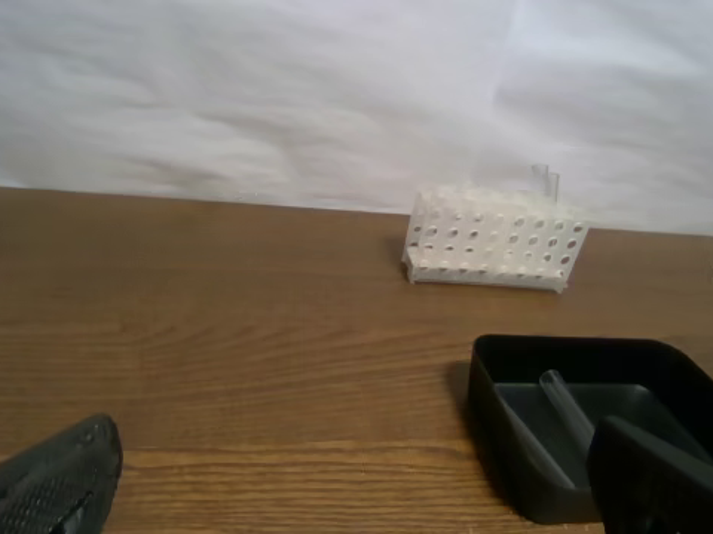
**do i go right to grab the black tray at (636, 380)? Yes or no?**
yes

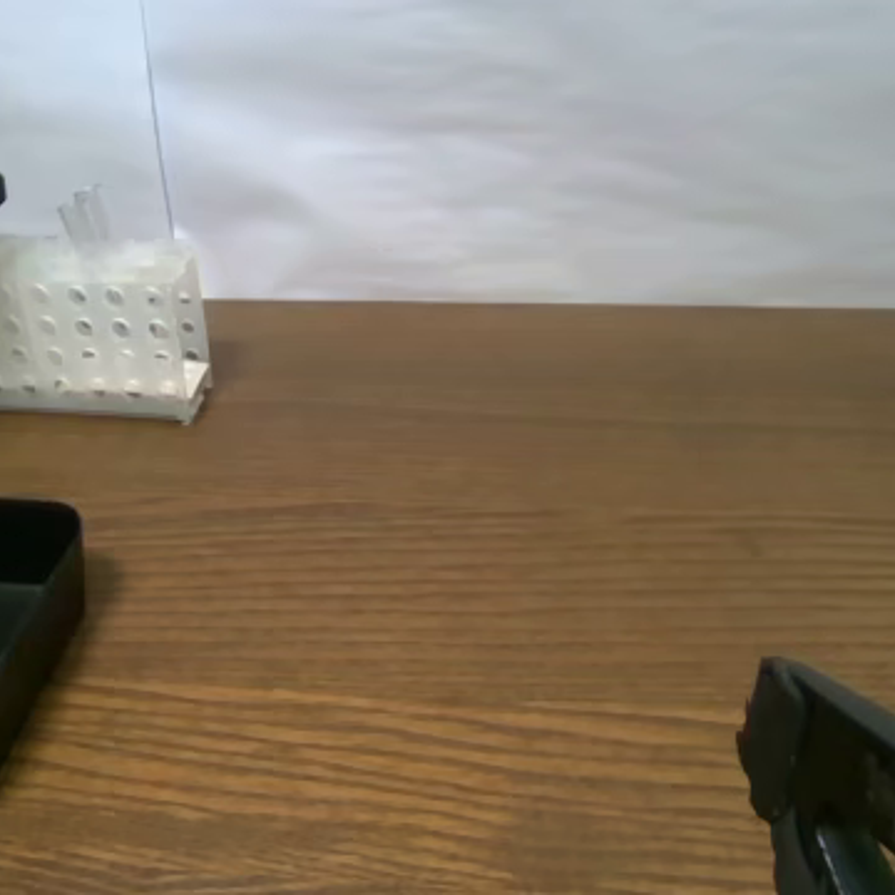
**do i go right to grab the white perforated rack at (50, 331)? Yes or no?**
no

